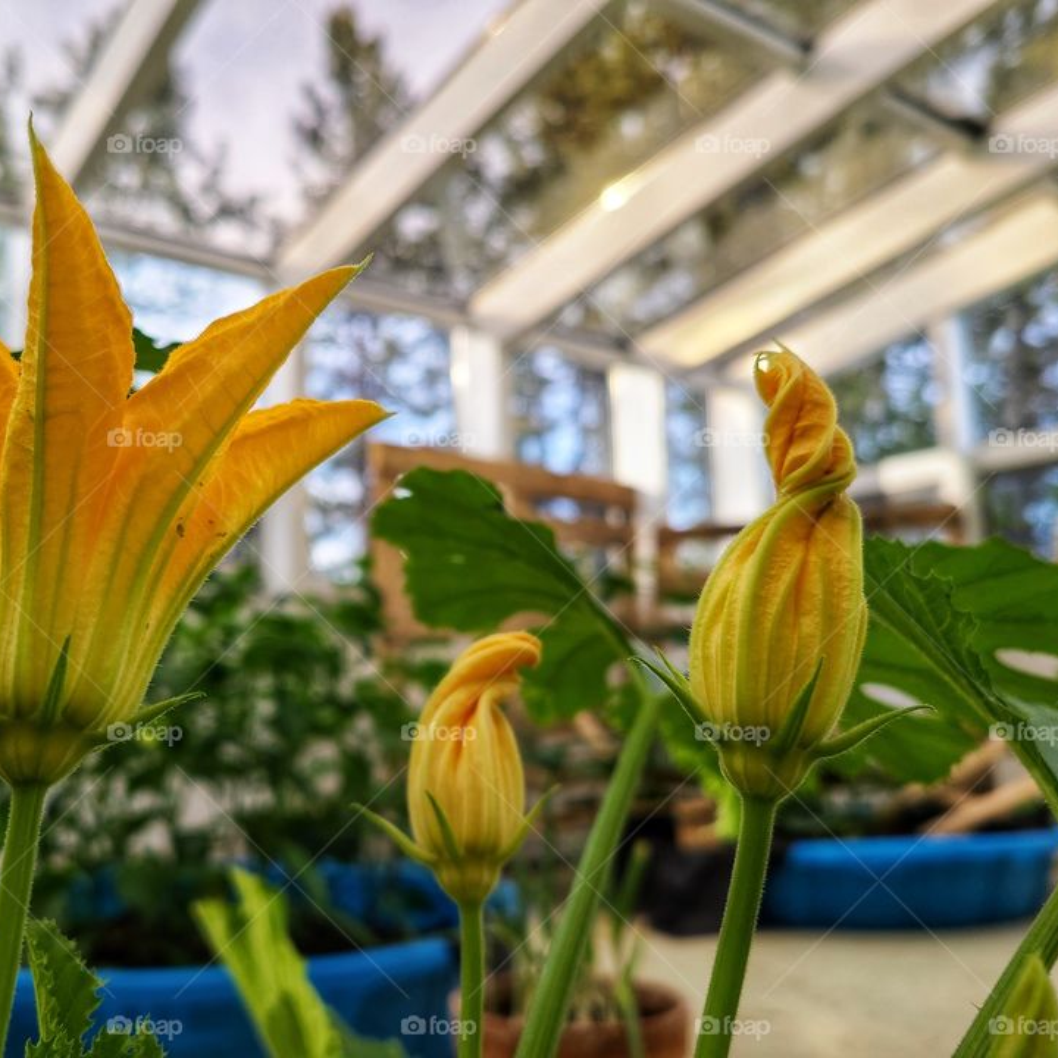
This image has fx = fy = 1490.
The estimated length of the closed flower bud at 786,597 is 3 inches.
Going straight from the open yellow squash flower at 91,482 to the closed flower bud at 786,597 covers 6 inches.
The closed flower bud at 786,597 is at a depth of 12 inches.
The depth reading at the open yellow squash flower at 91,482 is 12 inches.
